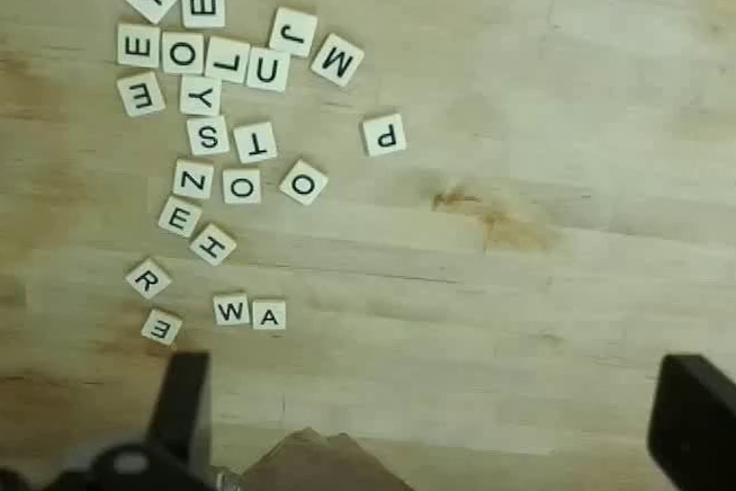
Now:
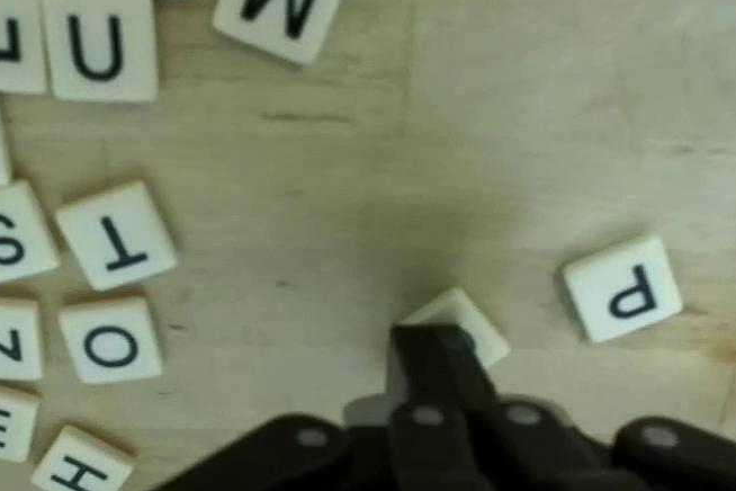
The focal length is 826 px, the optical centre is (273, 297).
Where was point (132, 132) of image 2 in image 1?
[270, 101]
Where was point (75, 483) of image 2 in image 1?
[210, 250]
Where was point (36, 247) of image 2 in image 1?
[222, 142]
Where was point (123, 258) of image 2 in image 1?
[256, 150]
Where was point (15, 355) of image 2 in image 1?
[200, 186]
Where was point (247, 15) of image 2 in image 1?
[324, 66]
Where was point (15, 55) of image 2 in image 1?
[235, 68]
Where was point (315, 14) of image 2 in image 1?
[349, 69]
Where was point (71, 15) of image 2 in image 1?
[261, 57]
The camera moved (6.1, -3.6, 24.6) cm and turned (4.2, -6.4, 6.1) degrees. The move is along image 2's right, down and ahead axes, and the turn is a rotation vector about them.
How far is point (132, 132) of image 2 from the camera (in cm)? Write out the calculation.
In image 1: (270, 101)
Lens distortion: small
Corrected for the turn = (270, 101) rotated by (-4.2, 6.4, -6.1) degrees = (344, 160)
Parallax in x = 344 − 132 = 212 px
Pixels from centre = 344 − 273 = 71 px
Depth = (focal length × move right − pixels from centre × move ahead) / parallax = (826 × 6.1 − 71 × 24.6) / 212 = (5038.6 − 1746.6) / 212 = 3292 / 212 = 15.5 cm
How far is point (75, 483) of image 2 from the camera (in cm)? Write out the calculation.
In image 1: (210, 250)
Lens distortion: small
Corrected for the turn = (210, 250) rotated by (-4.2, 6.4, -6.1) degrees = (301, 313)
Parallax in x = 301 − 75 = 226 px
Pixels from centre = 301 − 273 = 28 px
Depth = (focal length × move right − pixels from centre × move ahead) / parallax = (826 × 6.1 − 28 × 24.6) / 226 = (5038.6 − 688.8) / 226 = 4349.8 / 226 = 19.2 cm
